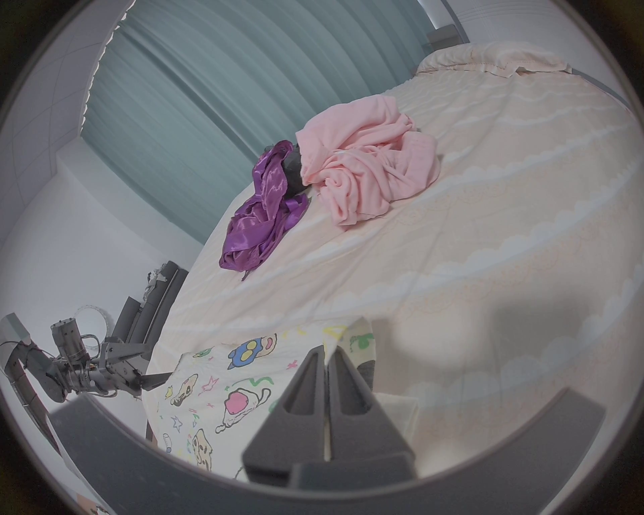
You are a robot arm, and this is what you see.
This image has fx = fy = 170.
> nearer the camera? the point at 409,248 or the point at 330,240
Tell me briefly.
The nearer one is the point at 409,248.
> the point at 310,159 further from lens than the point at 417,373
Yes
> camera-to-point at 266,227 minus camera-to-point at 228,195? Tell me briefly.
Roughly -53.9 inches.
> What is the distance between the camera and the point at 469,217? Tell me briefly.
About 4.4 inches from the camera.
